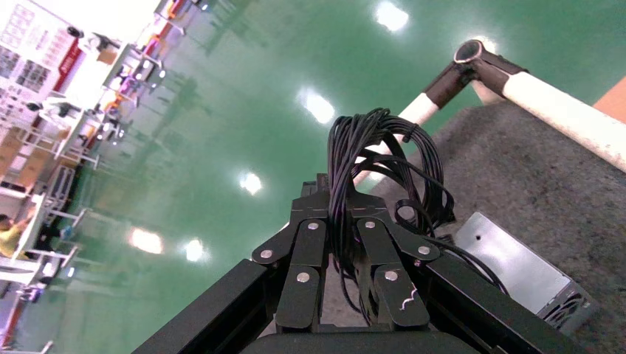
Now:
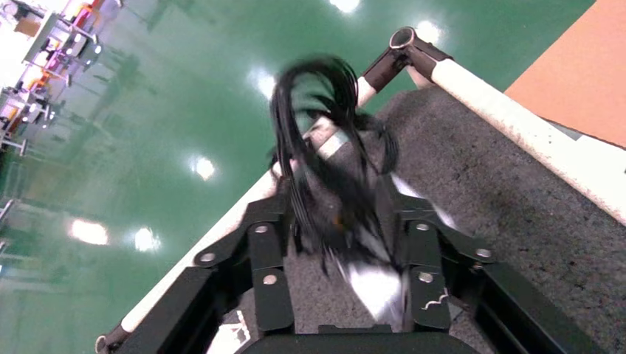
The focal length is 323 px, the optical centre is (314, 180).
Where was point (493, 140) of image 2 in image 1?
[578, 161]
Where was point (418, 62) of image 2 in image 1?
[488, 76]
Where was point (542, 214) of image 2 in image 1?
out of view
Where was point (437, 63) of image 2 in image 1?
[510, 76]
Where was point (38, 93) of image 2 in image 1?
[111, 114]
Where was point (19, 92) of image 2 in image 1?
[96, 113]
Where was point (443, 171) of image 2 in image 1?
[516, 194]
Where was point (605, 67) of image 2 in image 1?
out of view
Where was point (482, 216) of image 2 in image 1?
[567, 247]
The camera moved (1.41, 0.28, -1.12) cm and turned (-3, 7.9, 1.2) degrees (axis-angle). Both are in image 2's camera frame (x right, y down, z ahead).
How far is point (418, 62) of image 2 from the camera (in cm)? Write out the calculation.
Same point in image 1: (488, 76)
Lens distortion: small
Corrected for the turn = (488, 76) rotated by (3, -7.9, -1.2) degrees = (434, 61)
Disparity in x = 434 - 418 = 16 px
Pixels from centre = 434 - 314 = 120 px
Depth = (focal length · move right - pixels from centre · move ahead) / disparity = (323 · 1.41 - 120 · (-1.12)) / 16 = (455.43 - (-134.4)) / 16 = 589.83 / 16 = 36.9 cm
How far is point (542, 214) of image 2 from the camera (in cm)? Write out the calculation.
Same point in image 1: out of view, so can't triangulate
Estimated depth ≈ 30.2 cm
